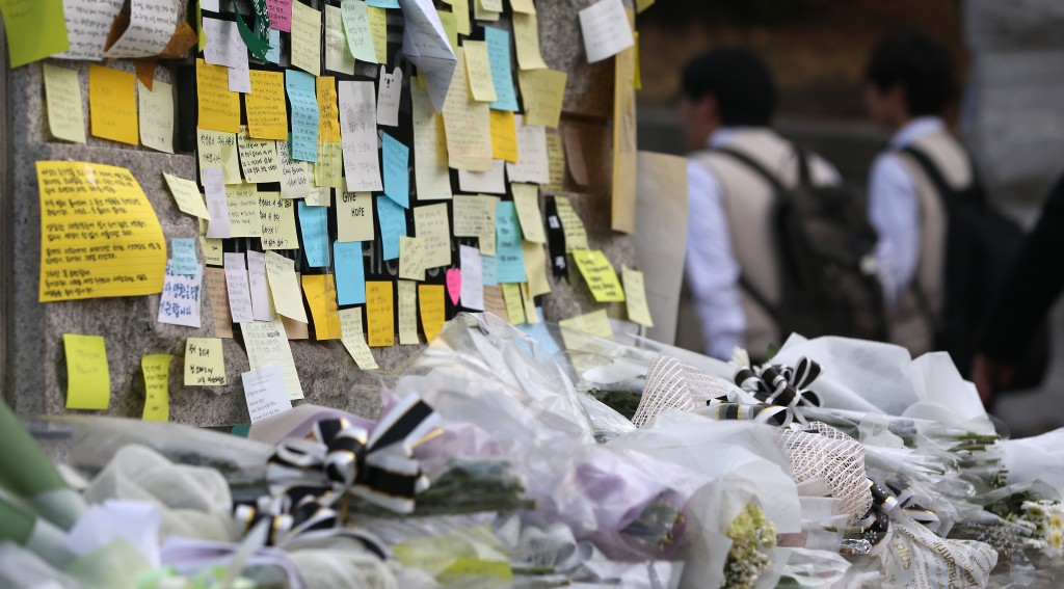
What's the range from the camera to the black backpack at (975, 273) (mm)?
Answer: It's 4171mm away.
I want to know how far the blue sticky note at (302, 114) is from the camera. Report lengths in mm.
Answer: It's roughly 2059mm from the lens.
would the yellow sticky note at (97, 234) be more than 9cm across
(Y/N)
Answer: Y.
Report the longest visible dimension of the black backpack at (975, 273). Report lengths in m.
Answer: Best guess, 0.577m.
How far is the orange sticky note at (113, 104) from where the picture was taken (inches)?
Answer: That's 73.5in.
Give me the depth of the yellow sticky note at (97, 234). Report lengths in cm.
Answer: Approximately 183.1cm.
